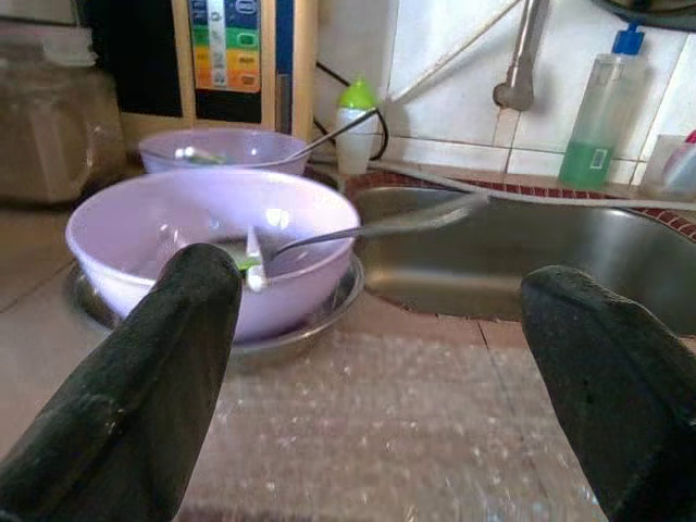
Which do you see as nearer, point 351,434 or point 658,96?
point 351,434

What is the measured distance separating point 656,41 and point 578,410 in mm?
706

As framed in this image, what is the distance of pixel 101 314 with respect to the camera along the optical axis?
0.226 meters

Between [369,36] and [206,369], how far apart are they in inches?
23.80

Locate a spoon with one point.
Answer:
(371, 228)

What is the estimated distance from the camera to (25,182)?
367mm

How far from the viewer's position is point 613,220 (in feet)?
1.907

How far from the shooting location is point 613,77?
0.561 meters

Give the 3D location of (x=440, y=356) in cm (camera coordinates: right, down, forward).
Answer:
(5.2, 5.6, 25.5)

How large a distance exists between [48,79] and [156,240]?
0.196 metres

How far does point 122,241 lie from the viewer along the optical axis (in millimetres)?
242

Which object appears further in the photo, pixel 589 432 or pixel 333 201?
pixel 333 201

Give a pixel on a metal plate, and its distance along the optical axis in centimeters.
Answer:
(317, 327), 22.7 centimeters

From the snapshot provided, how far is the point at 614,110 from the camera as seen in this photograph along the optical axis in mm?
576

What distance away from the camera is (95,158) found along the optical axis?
39.7cm

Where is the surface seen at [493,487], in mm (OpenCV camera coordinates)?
(58, 93, 179)

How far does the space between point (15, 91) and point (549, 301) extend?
1.352ft

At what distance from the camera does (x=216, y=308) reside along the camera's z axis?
84mm

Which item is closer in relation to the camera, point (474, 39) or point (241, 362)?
point (241, 362)
